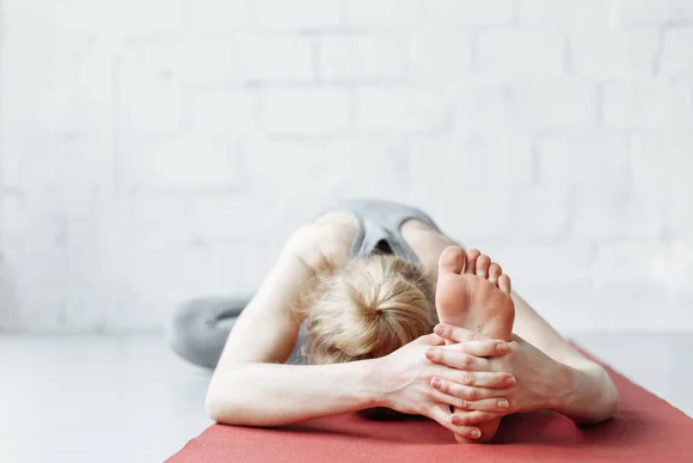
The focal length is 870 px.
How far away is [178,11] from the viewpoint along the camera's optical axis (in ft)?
11.4

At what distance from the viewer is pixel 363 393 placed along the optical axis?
1.43 m

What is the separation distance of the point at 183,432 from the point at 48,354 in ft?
4.64

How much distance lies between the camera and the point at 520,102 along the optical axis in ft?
11.2

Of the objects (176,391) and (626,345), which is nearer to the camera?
(176,391)

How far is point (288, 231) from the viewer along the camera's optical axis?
346 cm

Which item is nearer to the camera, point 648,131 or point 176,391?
point 176,391

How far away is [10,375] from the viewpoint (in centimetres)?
253

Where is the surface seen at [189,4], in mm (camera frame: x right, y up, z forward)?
(-627, 905, 3457)

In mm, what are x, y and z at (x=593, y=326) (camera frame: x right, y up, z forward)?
(983, -376, 3447)

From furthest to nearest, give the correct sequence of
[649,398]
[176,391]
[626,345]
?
1. [626,345]
2. [176,391]
3. [649,398]

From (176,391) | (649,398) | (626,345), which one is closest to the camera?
(649,398)

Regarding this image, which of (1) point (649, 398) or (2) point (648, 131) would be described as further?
(2) point (648, 131)

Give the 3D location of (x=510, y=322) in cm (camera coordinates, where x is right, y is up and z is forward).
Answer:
(26, -14, 135)

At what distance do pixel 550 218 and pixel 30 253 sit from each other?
210 centimetres

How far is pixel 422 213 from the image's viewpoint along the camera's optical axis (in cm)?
207

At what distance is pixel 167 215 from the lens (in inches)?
137

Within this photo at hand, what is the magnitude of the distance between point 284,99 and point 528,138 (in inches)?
38.5

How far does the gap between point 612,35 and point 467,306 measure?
2404 mm

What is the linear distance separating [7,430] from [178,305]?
2.10 ft

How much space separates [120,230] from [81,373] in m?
1.05

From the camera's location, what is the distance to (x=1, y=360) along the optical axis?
2802 mm

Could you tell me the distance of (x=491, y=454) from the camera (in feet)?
4.44
